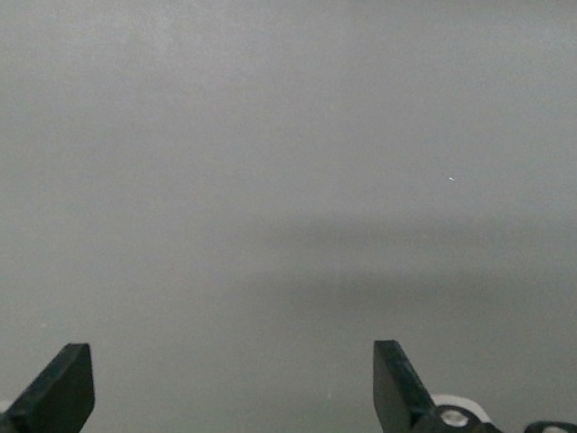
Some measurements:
1. dist pixel (x=97, y=386) to pixel (x=236, y=74)?
A) 9.6 inches
B) 17.7 inches
B) 17.7 inches
2. Could you work out the distance between pixel (x=249, y=5) and pixel (x=384, y=275)?
A) 8.4 inches
B) 25.3 inches
C) 14.6 inches
D) 43.9 inches
C) 14.6 inches
3. I need to know which of pixel (x=515, y=395) and pixel (x=236, y=74) is farther from the camera.
A) pixel (x=236, y=74)
B) pixel (x=515, y=395)
B) pixel (x=515, y=395)
4. Compute the depth of pixel (x=97, y=386) in camera coordinates.
A) 52.1 inches
B) 25.3 inches
C) 107.0 inches
B) 25.3 inches
